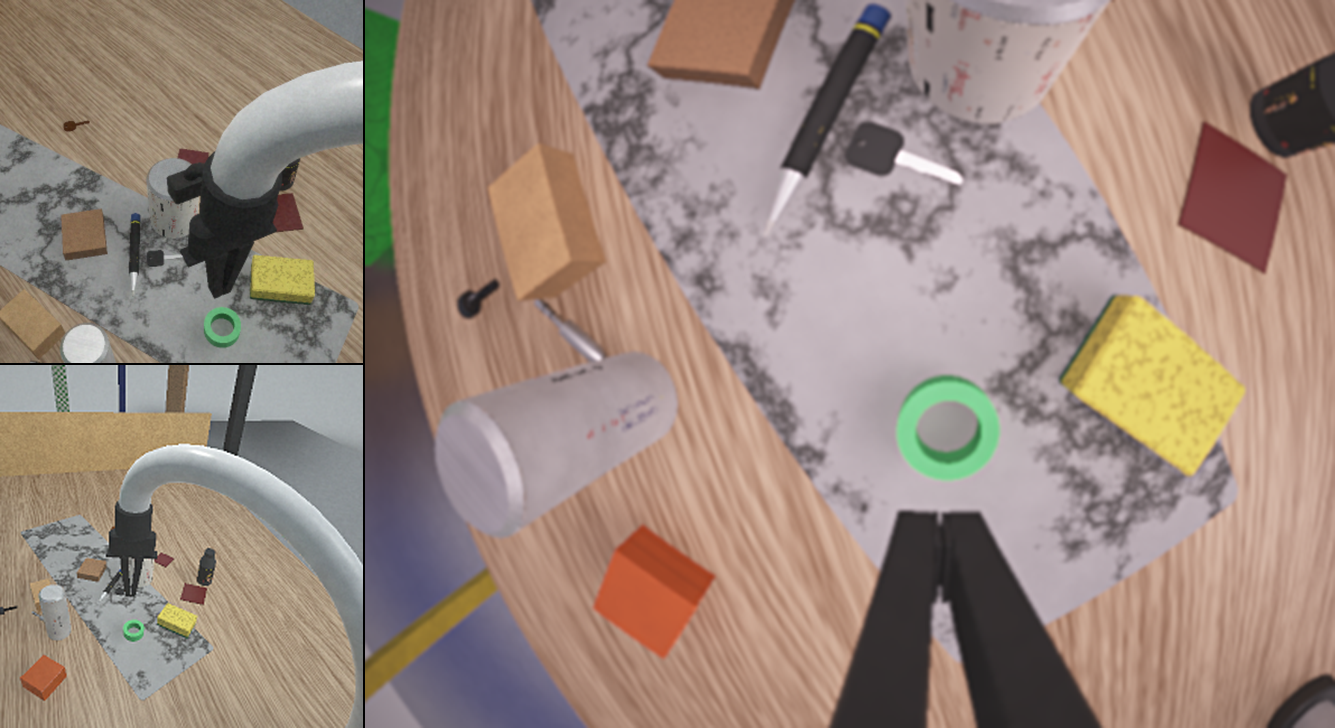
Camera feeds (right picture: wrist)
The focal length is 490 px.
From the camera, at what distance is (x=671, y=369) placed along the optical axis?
266mm

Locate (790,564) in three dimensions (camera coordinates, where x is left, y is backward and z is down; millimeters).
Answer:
(37, -275, 118)

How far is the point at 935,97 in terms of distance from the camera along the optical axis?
20.8 centimetres

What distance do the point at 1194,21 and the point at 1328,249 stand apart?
0.164 meters

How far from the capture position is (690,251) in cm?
25.2

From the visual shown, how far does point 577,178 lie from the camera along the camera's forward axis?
25.3 cm

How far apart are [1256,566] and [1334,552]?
9.0 centimetres

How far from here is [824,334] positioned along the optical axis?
0.249 m

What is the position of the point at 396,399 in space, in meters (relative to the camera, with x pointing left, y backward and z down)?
(1.923, -1.459, 0.130)

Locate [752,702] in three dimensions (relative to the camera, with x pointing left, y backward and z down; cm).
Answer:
(7.9, -30.2, 25.0)

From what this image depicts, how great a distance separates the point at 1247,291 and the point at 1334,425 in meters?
0.127

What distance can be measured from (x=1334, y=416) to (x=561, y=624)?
59.8 centimetres

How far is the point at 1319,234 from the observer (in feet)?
0.649

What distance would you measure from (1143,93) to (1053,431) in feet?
0.638

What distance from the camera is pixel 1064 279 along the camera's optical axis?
0.746 ft

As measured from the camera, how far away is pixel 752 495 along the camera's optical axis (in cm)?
27.1

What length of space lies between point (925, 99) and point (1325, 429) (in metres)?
0.328

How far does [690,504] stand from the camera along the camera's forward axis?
0.278 metres

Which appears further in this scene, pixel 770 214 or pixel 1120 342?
pixel 770 214
